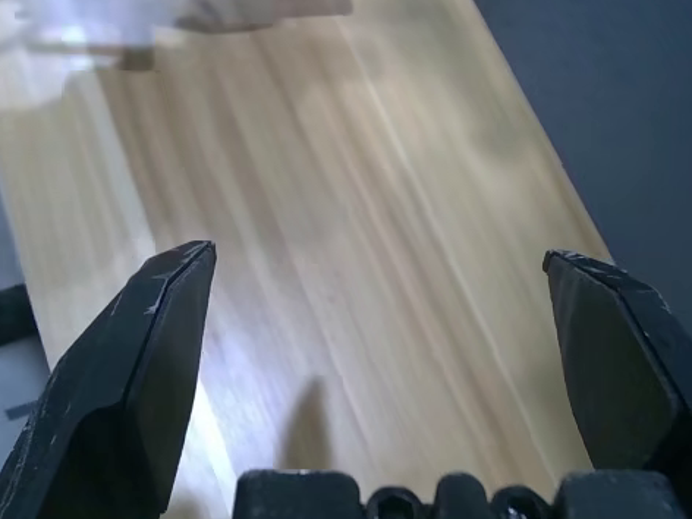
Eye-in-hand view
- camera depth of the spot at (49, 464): 7.1 cm
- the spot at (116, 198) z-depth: 25.8 cm
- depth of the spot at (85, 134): 26.4 cm
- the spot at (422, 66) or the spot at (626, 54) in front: the spot at (626, 54)
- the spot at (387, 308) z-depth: 28.2 cm
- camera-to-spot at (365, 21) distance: 33.8 cm
